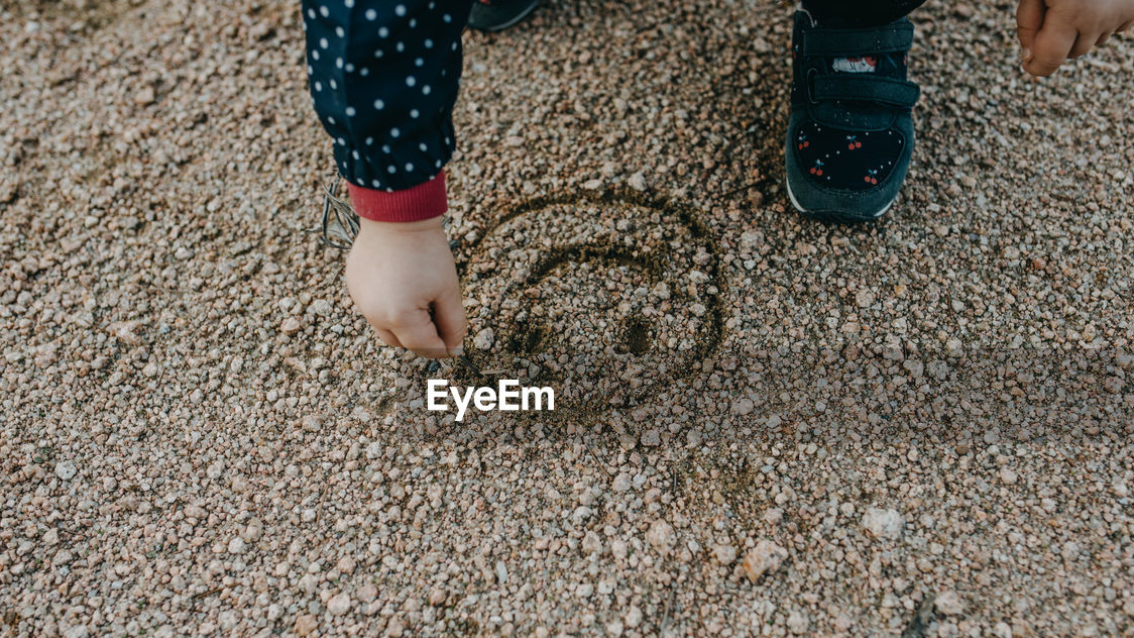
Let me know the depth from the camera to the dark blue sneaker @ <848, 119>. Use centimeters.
About 62.7 cm from the camera.
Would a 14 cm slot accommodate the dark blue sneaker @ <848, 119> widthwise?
Yes.
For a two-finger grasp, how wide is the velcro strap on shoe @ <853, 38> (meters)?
I'd put it at 0.018 m.
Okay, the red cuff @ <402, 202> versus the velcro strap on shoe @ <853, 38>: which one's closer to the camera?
The red cuff, by the look of it.
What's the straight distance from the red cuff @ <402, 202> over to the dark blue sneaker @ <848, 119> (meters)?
Estimated: 0.318 m.
